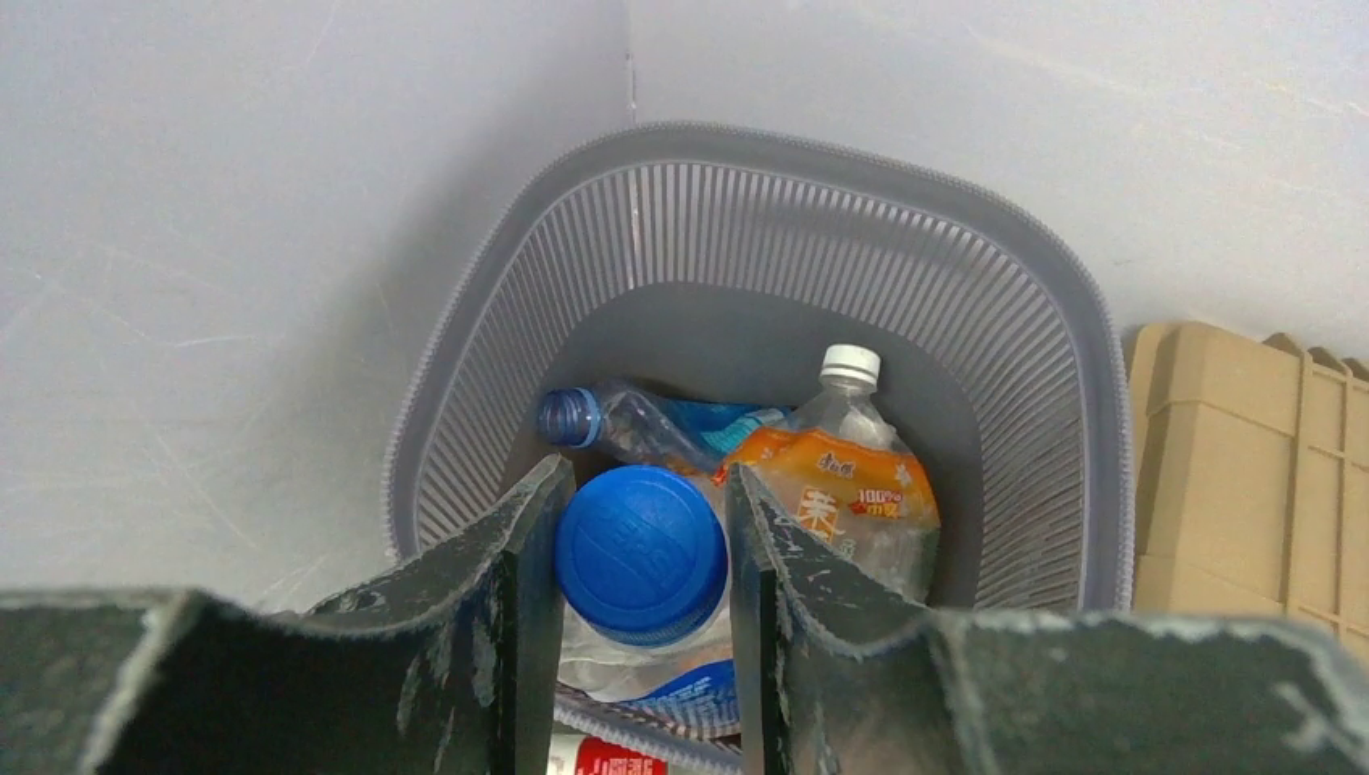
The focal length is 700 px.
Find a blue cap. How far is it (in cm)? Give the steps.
Location: (640, 532)
Edges: (601, 477), (681, 637)
Apparent size = √((681 - 601)² + (637 - 477)²) = 179 px
Physical size ≈ 3.1 cm
Distance = focal length · physical size / apparent size = 700 · 3.1 / 179 = 12.1 cm
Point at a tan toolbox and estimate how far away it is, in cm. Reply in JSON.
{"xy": [1251, 410], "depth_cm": 34.1}
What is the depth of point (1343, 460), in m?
0.329
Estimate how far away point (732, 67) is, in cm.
40.1
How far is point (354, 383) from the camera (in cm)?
29.1
